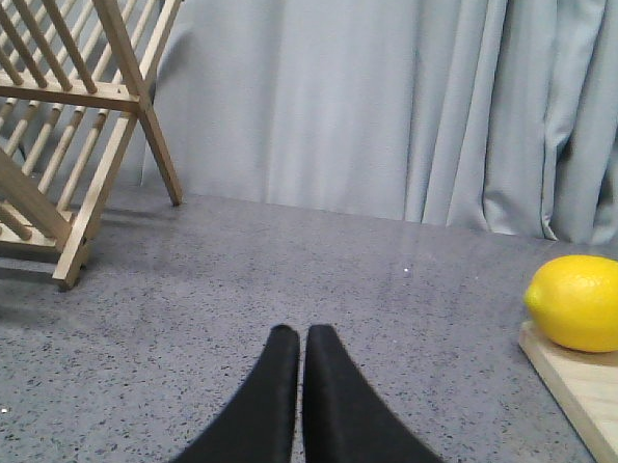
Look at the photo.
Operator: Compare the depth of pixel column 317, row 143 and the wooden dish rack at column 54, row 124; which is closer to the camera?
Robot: wooden dish rack at column 54, row 124
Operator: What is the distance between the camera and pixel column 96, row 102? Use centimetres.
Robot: 46.9
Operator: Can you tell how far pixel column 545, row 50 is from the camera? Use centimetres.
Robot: 62.3
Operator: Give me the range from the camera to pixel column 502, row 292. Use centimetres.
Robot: 50.2
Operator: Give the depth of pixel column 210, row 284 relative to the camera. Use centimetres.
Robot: 44.1
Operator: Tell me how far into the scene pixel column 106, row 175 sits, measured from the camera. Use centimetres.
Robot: 43.5
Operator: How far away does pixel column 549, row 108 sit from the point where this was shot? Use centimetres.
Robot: 64.8
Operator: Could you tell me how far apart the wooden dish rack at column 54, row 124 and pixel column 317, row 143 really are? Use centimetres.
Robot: 34.2
